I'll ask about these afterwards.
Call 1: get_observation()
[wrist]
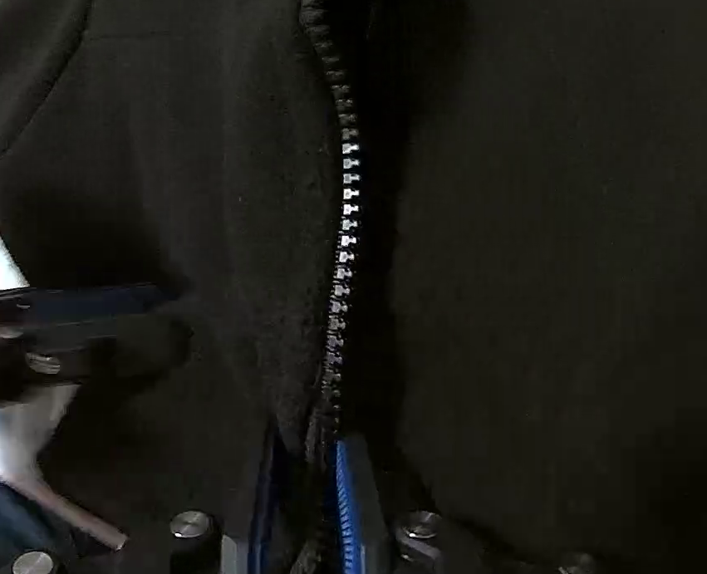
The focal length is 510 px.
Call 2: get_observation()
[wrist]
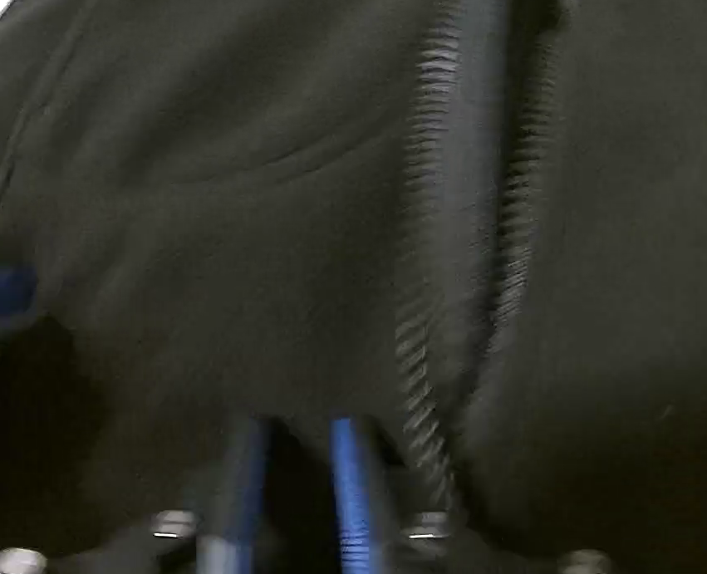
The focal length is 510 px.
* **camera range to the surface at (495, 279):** 11.7 centimetres
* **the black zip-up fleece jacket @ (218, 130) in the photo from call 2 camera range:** 15.0 centimetres
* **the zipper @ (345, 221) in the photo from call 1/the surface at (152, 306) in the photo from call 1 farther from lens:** the surface at (152, 306) in the photo from call 1
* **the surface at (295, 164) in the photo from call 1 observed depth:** 11.7 centimetres
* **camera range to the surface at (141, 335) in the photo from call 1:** 13.8 centimetres
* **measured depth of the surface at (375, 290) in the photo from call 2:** 13.1 centimetres
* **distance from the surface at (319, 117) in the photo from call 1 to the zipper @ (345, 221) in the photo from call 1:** 2.5 centimetres
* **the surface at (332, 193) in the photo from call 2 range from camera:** 13.6 centimetres
